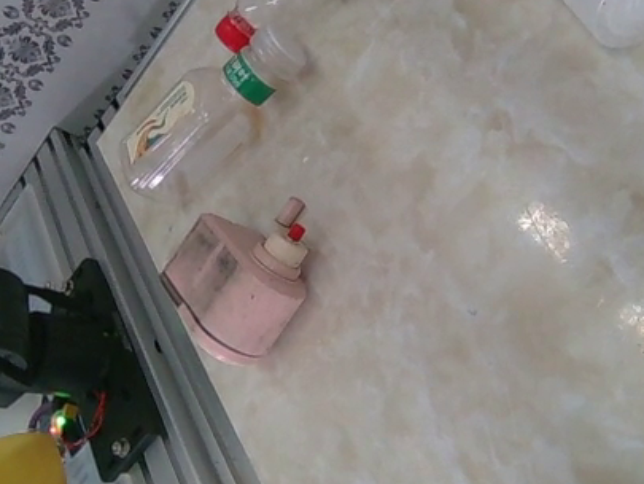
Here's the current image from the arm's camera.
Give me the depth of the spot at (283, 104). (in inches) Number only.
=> 19.0
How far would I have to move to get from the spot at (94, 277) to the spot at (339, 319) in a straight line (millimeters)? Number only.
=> 281
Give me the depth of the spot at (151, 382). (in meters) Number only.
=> 0.497
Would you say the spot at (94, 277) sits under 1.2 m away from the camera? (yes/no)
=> yes
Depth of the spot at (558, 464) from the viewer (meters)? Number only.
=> 0.286
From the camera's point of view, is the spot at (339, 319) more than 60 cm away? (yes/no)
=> no
